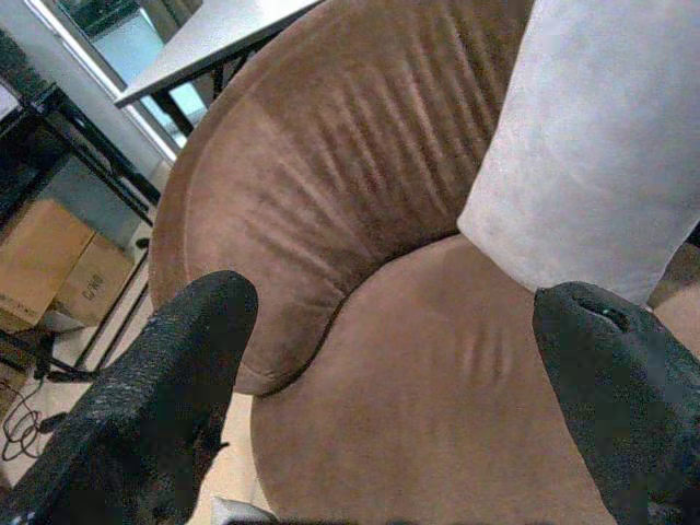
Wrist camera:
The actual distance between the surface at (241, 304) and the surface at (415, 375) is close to 49.5cm.
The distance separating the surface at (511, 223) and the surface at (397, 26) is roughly 31.0cm.
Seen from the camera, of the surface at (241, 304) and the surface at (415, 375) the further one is the surface at (415, 375).
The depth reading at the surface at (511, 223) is 51.8cm.
